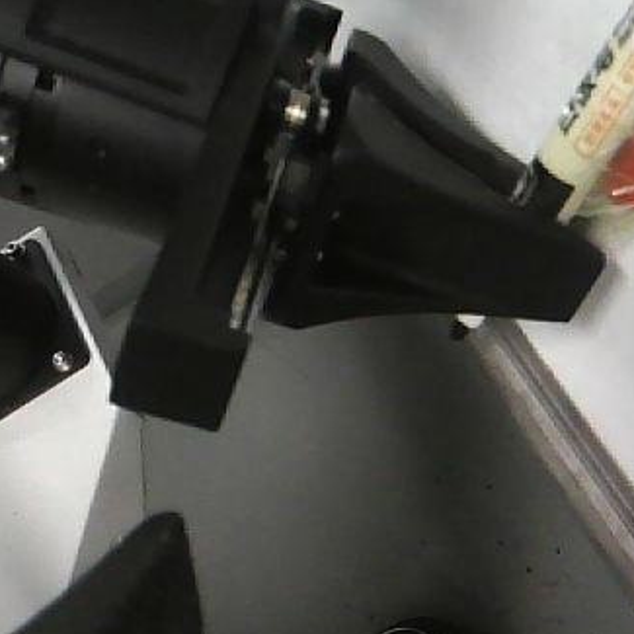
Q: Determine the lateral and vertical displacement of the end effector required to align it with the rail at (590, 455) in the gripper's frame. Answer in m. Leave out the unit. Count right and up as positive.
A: (0.041, -0.053)
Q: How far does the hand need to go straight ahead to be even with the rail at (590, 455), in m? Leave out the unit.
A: 0.124
